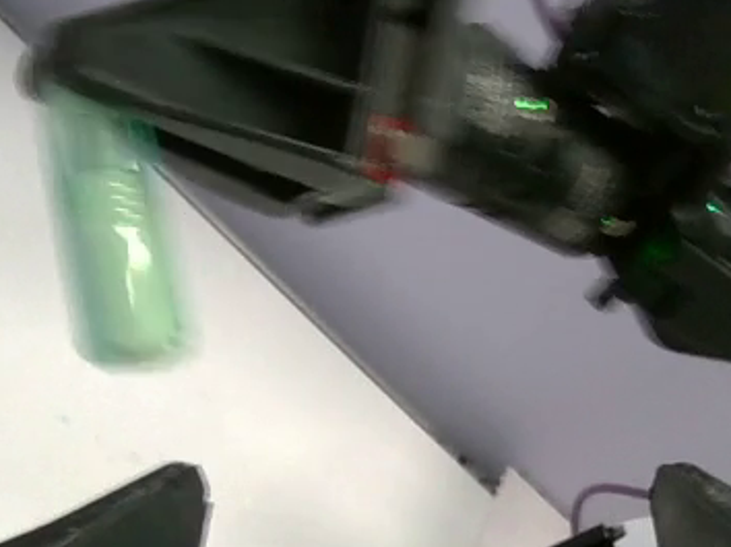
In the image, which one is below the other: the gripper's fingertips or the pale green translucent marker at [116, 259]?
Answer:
the gripper's fingertips
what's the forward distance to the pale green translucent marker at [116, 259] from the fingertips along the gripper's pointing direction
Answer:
2.7 inches
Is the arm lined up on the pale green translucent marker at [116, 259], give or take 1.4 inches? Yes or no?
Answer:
no
